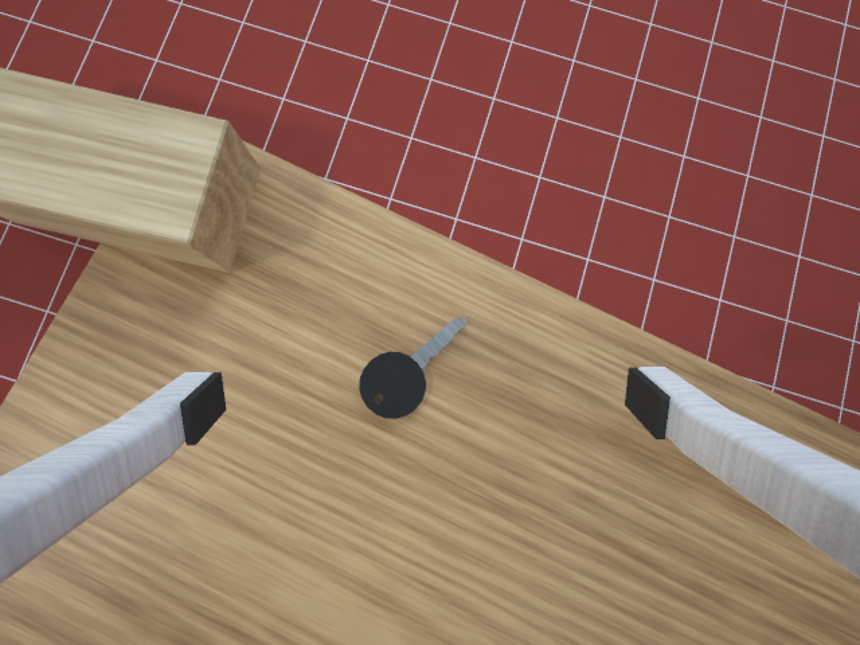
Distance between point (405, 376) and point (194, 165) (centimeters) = 10.5 cm
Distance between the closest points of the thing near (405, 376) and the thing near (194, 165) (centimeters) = 6.7 cm
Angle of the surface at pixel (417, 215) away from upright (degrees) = 89 deg
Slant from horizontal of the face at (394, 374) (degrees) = 0 deg
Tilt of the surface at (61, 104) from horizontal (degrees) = 0 deg
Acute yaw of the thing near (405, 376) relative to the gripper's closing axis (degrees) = 59 deg
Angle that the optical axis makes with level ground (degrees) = 81 deg
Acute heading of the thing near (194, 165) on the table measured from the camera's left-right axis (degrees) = 13 deg
